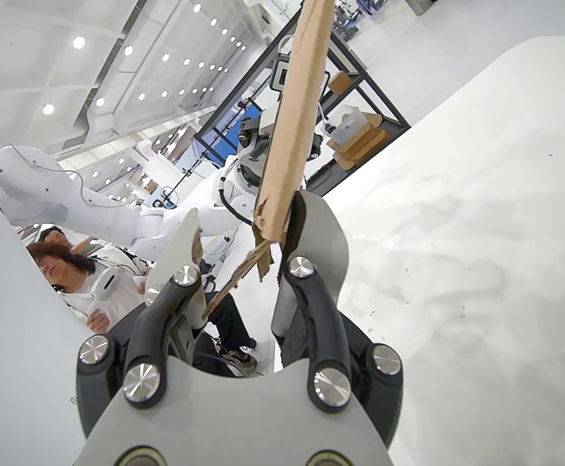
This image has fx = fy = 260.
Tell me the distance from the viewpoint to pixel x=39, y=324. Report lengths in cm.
About 27.8 cm
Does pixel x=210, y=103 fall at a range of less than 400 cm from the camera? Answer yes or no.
No
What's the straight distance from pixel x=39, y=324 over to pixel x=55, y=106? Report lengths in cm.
About 443.1 cm
